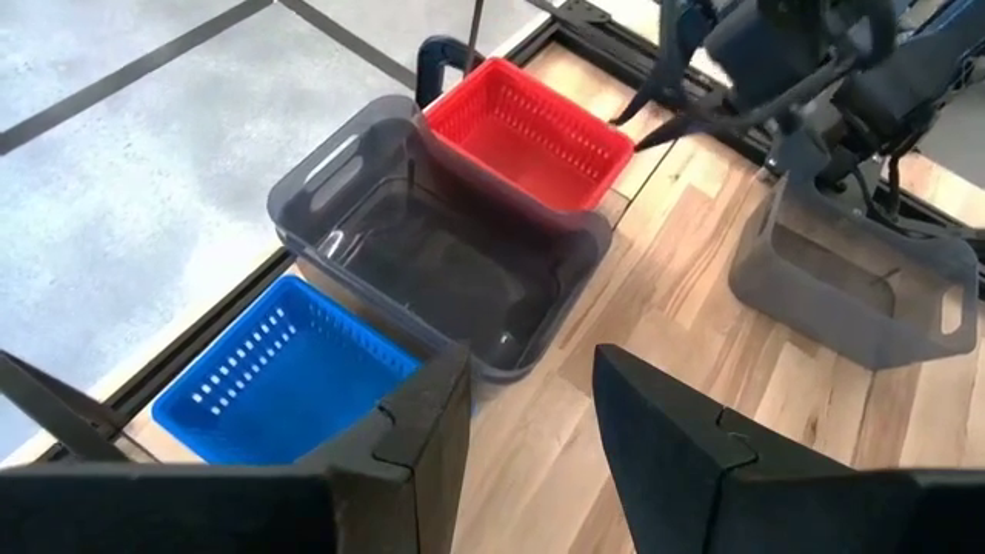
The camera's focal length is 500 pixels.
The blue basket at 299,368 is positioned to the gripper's left.
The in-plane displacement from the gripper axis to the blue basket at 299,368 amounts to 0.155 m to the left and 0.128 m down.
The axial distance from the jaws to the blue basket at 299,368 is 0.223 m.
